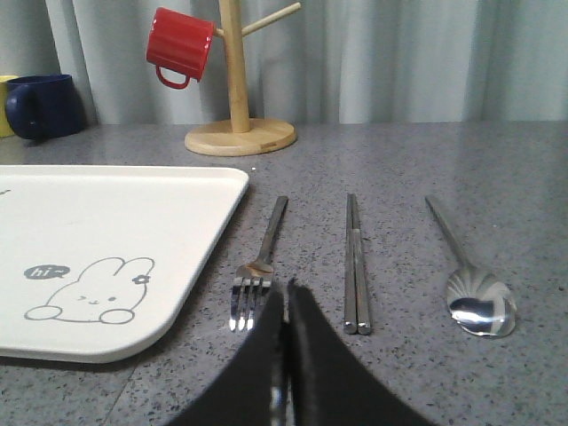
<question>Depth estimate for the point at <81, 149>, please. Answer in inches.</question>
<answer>22.7</answer>
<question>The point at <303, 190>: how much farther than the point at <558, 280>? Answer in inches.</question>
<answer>5.9</answer>
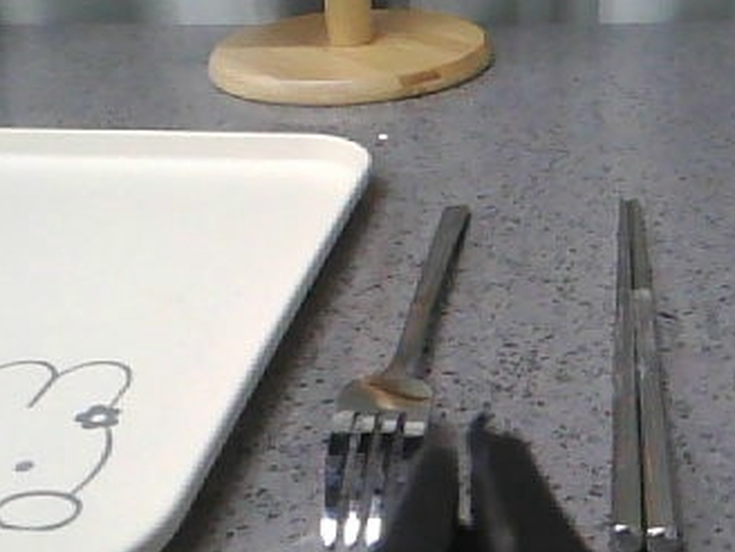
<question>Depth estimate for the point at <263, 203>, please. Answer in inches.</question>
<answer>16.6</answer>
